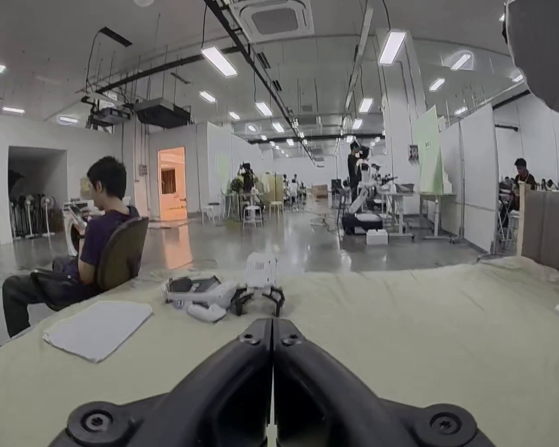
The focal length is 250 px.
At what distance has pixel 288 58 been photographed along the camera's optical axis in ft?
20.125

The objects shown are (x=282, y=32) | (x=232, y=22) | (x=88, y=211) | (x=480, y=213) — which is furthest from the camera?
(x=232, y=22)

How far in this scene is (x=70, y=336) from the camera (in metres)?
0.500

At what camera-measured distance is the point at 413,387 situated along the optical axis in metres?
0.380

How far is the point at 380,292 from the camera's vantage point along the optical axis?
0.855 meters

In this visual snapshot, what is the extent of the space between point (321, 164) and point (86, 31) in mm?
7555

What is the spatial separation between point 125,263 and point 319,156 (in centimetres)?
689.5

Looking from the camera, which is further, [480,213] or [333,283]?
[480,213]

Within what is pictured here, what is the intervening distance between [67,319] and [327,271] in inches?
91.89

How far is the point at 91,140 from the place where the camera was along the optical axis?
223.47 inches

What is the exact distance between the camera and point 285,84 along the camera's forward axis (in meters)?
7.307

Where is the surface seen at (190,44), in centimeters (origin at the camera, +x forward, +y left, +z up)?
(492.1, 221.4, 448.6)

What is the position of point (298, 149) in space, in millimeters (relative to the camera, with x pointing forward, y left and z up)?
(7283, -584, 2218)

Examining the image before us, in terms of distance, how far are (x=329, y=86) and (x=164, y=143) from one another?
5.583 metres

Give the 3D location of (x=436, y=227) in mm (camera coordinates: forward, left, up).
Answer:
(3465, -2486, -90)

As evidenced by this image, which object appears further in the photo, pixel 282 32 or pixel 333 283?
pixel 282 32

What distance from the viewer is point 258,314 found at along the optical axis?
75.7cm

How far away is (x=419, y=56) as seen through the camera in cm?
506.4

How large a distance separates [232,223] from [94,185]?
16.675 feet

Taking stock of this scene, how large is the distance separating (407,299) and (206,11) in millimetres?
5877

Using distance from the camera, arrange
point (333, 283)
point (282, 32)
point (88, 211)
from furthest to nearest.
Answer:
point (282, 32), point (88, 211), point (333, 283)

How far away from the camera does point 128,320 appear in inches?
25.28
